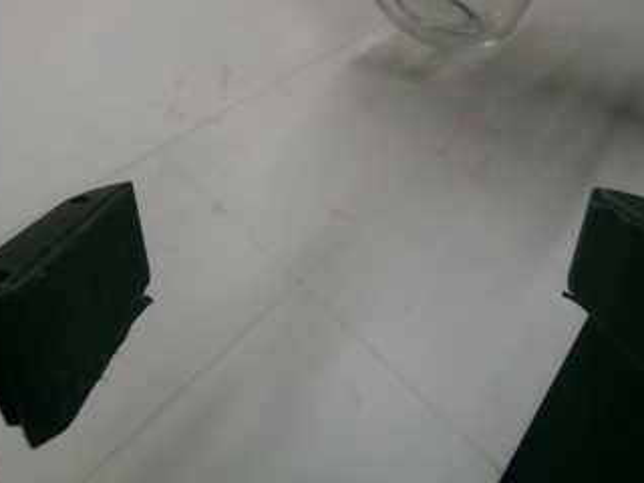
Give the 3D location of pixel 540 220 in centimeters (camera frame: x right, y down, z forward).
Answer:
(11.8, -1.1, 23.3)

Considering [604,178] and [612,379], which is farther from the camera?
[604,178]

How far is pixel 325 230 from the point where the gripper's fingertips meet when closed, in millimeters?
96

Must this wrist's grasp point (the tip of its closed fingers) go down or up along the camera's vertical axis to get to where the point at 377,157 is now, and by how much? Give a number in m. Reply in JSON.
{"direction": "up", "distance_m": 0.040}

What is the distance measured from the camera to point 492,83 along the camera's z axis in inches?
11.20

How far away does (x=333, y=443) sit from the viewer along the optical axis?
16.0 centimetres

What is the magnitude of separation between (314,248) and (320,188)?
3.4 centimetres

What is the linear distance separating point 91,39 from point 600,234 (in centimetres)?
25.6

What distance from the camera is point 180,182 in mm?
200

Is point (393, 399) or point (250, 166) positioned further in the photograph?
point (250, 166)

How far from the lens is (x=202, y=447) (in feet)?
0.50

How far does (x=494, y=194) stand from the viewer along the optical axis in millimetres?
236

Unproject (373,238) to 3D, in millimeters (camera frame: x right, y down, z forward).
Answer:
(24, -1, 207)

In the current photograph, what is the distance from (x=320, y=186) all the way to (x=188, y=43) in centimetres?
11.7

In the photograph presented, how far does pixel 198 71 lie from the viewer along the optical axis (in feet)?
0.78

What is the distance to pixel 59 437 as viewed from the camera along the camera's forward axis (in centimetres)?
14.6

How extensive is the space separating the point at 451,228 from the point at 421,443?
0.10 metres

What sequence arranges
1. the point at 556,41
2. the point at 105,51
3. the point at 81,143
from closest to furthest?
1. the point at 81,143
2. the point at 105,51
3. the point at 556,41

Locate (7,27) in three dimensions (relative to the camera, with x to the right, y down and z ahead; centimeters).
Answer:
(-16.1, -11.0, 22.6)

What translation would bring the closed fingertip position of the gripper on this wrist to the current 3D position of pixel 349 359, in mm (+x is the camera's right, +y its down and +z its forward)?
(4, 52, 69)

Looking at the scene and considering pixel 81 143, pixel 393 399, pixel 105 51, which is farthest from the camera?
pixel 105 51

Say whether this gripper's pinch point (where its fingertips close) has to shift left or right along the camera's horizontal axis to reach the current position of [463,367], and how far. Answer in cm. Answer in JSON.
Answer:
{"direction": "right", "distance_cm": 5.3}

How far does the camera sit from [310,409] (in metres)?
0.16

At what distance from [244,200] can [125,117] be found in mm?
72

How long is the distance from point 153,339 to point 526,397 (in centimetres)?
15.4

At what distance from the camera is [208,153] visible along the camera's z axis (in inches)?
8.30

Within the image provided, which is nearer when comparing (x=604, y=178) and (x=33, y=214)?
(x=33, y=214)
